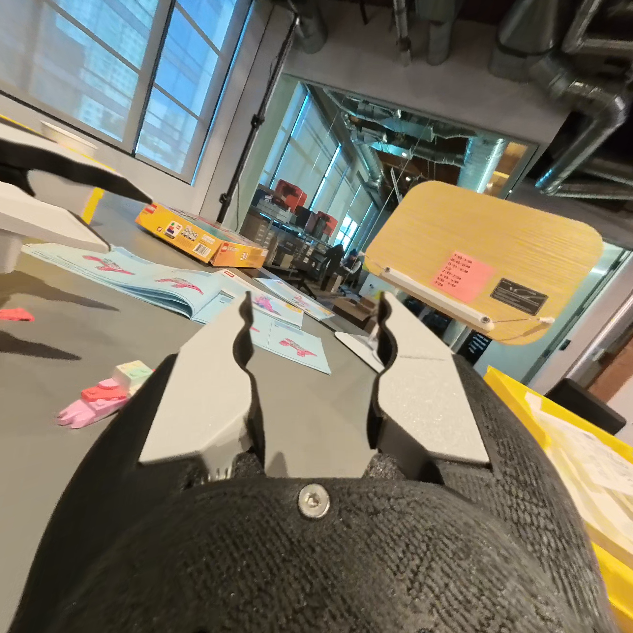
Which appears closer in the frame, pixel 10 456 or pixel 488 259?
pixel 10 456

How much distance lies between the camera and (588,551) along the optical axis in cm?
4.7

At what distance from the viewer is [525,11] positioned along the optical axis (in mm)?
1827

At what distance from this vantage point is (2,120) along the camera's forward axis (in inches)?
7.25

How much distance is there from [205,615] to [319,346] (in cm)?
41.3

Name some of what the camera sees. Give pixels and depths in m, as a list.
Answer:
- orange lego box (202,239): 0.554 m
- wooden book stand (479,260): 0.477 m
- yellow bin (582,479): 0.252 m

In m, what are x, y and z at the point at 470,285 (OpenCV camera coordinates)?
(0.274, -0.056, 0.471)

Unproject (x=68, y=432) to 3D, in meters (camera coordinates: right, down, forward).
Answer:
(-0.139, 0.065, 0.148)

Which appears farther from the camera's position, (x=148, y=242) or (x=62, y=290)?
(x=148, y=242)

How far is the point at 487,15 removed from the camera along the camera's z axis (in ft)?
7.607

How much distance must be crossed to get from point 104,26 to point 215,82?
108.8 centimetres

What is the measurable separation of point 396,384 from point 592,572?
47 mm

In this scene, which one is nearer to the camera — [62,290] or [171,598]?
[171,598]

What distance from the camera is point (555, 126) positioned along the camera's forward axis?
85.93 inches

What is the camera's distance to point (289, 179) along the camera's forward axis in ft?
15.725

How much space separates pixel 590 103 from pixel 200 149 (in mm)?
3710

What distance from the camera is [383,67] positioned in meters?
2.699

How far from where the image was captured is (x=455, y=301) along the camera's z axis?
47.0 centimetres
